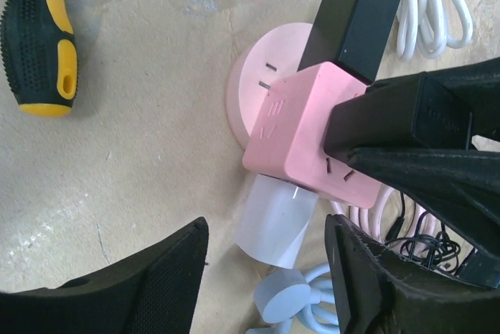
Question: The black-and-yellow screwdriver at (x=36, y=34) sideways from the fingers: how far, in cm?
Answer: 10.7 cm left.

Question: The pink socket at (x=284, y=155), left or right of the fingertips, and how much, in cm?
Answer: 0.6 cm right.

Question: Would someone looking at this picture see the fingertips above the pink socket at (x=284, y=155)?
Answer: No.

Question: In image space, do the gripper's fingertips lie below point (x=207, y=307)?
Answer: No.

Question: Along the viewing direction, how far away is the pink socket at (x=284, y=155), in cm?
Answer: 14.2 cm.

